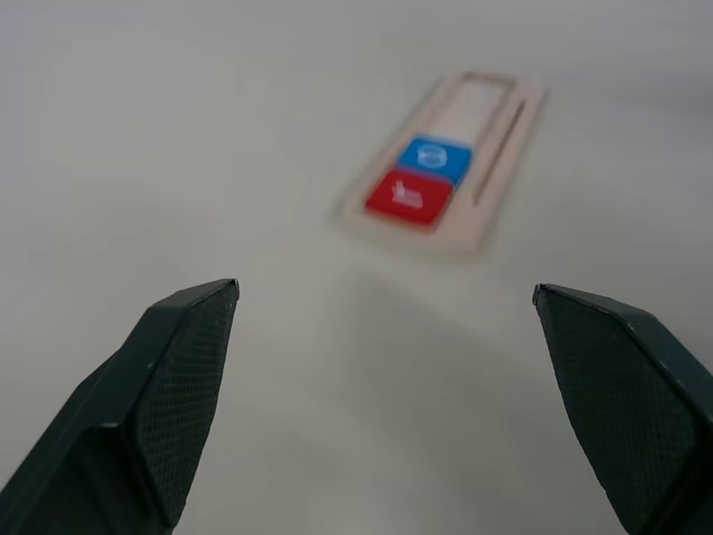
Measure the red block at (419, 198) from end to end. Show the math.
Actual size: about 3.2 cm
Endpoints: (377, 186), (445, 206)
Size in the image = sqrt((445 - 377)^2 + (206 - 186)^2) = 71 px
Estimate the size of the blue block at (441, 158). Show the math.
Actual size: about 3.1 cm
Endpoints: (407, 146), (466, 168)
Size in the image = sqrt((466 - 407)^2 + (168 - 146)^2) = 63 px
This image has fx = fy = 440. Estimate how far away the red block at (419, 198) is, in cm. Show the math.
Depth = focal length * actual size / size in the image = 440 * 3.2 / 71 = 19.8 cm
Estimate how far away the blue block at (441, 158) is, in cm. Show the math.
Depth = focal length * actual size / size in the image = 440 * 3.1 / 63 = 21.7 cm
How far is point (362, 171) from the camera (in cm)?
21.6
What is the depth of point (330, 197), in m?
0.20
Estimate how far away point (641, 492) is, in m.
0.07
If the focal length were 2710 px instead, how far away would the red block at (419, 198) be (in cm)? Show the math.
Depth = focal length * actual size / size in the image = 2710 * 3.2 / 71 = 122.1 cm
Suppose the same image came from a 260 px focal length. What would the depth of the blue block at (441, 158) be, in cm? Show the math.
Depth = focal length * actual size / size in the image = 260 * 3.1 / 63 = 12.8 cm
